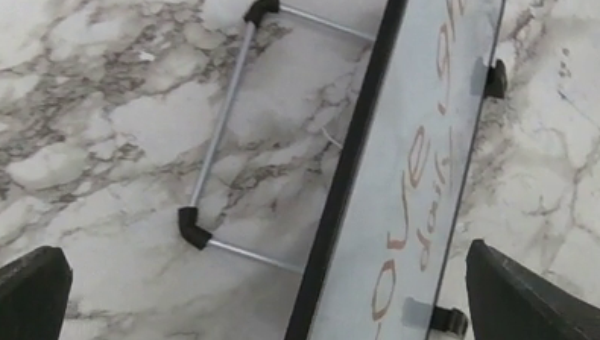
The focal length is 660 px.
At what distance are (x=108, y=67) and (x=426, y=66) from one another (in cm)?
19.9

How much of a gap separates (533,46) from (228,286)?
277 mm

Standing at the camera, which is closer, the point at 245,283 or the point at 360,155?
the point at 360,155

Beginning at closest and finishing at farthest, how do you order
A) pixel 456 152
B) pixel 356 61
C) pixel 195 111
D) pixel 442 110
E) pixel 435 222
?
1. pixel 442 110
2. pixel 435 222
3. pixel 456 152
4. pixel 195 111
5. pixel 356 61

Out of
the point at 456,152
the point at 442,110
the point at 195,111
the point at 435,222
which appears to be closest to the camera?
the point at 442,110

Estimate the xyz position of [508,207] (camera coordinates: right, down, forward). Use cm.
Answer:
(13.4, 2.4, 42.4)

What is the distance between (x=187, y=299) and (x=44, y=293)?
0.218 metres

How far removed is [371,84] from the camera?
0.624 ft

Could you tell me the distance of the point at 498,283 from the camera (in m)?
0.127

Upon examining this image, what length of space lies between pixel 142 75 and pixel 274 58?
3.16 inches

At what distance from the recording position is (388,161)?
214 millimetres

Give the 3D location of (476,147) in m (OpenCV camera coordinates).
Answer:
(0.115, -0.014, 0.429)

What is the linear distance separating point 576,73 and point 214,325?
31.3cm

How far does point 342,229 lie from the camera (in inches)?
7.08

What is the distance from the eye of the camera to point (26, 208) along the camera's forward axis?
1.100 ft

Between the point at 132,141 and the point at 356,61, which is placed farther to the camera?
the point at 356,61

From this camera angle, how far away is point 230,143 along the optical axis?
1.242 ft

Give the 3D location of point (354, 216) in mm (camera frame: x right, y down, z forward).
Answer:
(16, 13, 188)

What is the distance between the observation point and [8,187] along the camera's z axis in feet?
1.101

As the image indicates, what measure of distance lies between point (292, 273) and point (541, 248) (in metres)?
0.169

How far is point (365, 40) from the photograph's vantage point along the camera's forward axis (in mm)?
425

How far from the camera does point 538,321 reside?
106mm

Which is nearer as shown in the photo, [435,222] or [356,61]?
[435,222]
